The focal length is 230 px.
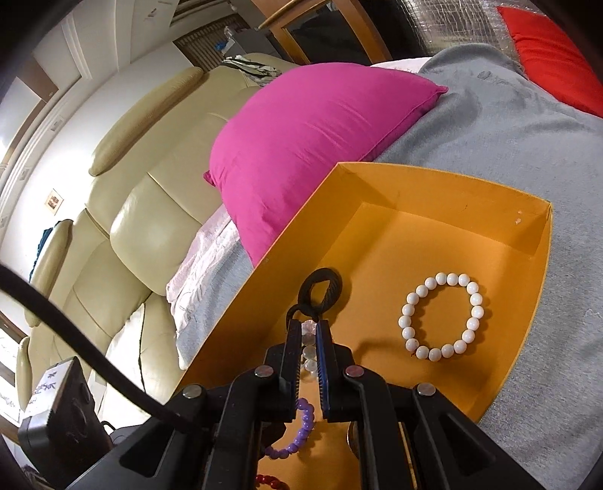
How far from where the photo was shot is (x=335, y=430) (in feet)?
0.473

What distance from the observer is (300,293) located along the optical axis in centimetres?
22.6

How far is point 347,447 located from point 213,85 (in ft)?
3.073

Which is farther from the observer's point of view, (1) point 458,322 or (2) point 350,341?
(2) point 350,341

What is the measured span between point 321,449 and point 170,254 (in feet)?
1.721

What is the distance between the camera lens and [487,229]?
0.474ft

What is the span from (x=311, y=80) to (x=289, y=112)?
0.095 meters

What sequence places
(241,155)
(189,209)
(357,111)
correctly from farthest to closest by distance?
(189,209) > (241,155) > (357,111)

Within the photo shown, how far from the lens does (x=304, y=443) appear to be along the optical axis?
5.77 inches

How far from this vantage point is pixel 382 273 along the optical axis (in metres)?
0.196

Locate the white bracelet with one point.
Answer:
(441, 317)

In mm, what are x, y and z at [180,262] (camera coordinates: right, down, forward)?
(-301, -8, 505)

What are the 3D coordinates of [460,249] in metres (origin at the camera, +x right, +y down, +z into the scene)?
(0.130, -0.014, 0.163)

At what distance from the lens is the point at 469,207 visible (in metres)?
0.143

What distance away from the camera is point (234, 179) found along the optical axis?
0.298 meters

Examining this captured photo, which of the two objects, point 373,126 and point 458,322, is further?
point 373,126

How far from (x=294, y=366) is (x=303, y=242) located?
0.155 metres

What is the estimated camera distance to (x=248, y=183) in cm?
27.4
